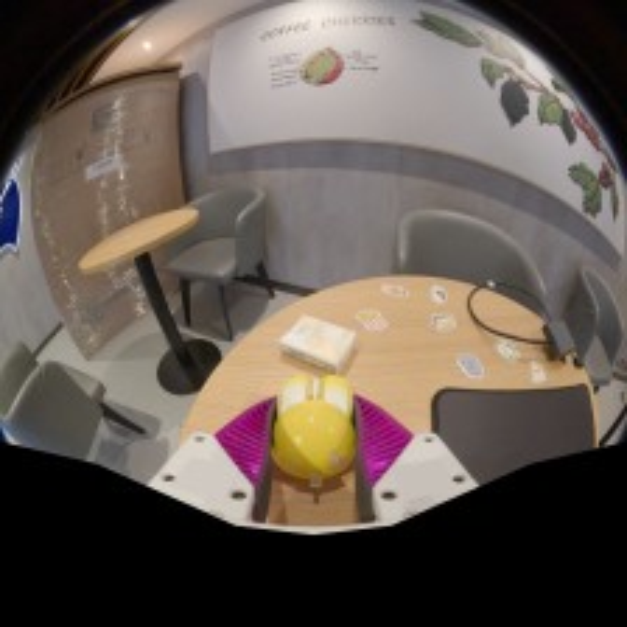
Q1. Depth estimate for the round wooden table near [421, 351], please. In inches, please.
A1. 9.8 in.

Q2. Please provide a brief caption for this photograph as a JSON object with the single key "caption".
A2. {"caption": "A wide-angle view of a café seating area with wooden tables, grey chairs and a coffee-themed wall panel"}

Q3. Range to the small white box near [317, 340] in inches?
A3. 9.5 in.

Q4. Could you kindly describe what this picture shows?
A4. The picture shows a fisheye view from a gripper with magenta fingers around a yellow computer mouse at a round wooden table, with grey chairs and an illustrated wall panel in the background.

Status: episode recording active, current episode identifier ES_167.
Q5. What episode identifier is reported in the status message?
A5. The reported episode identifier is ES_167.

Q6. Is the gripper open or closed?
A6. Open, around the yellow object

